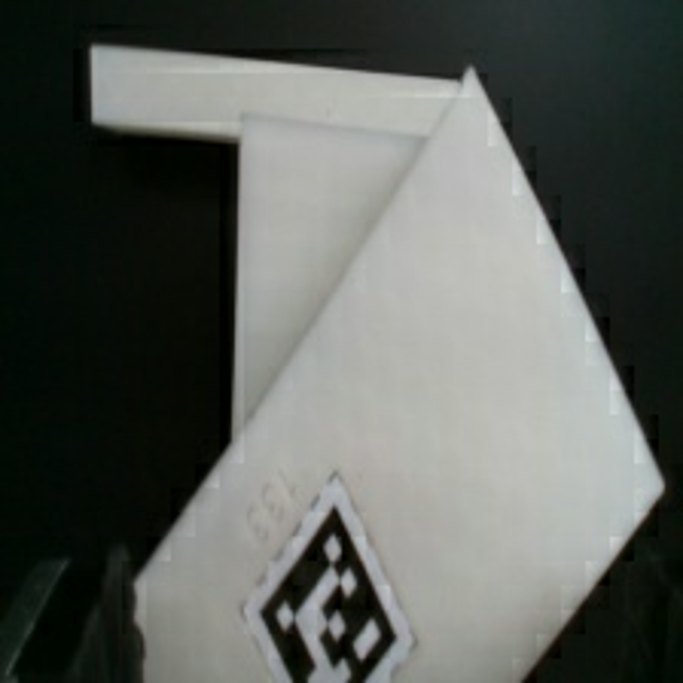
sensor-to-point at (184, 92) distance: 221 millimeters
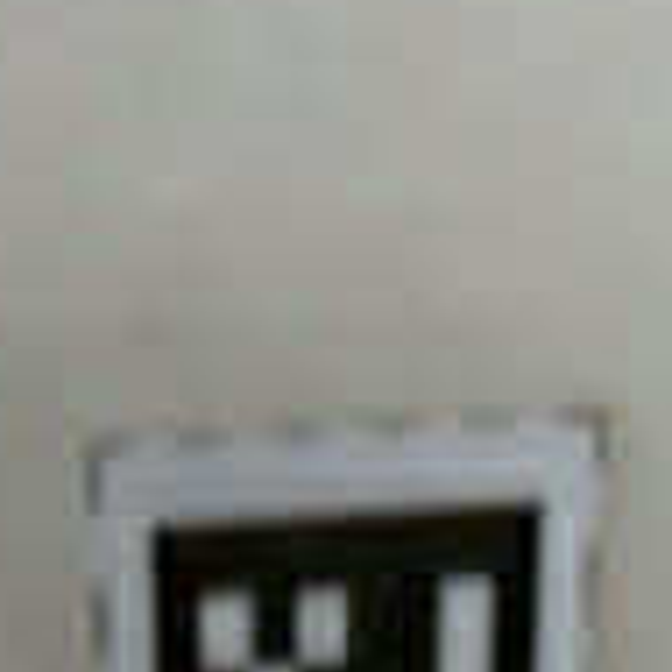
sensor-to-point at (3, 180) distance: 49 millimeters
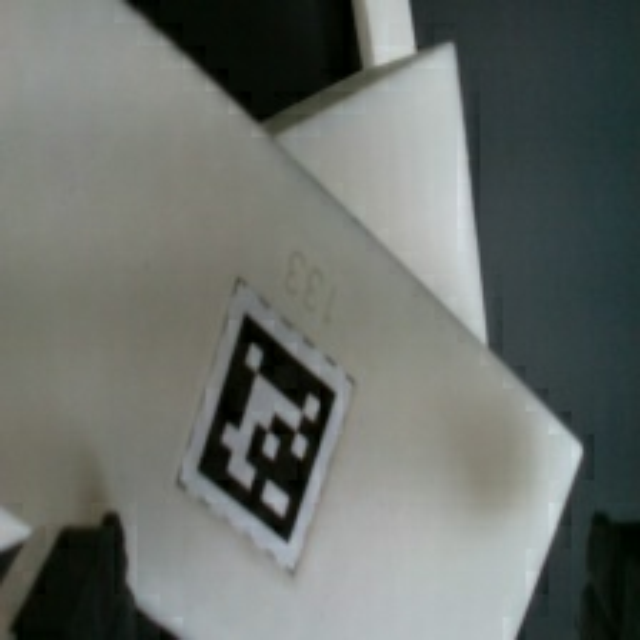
sensor-to-point at (301, 587) distance: 94 millimeters
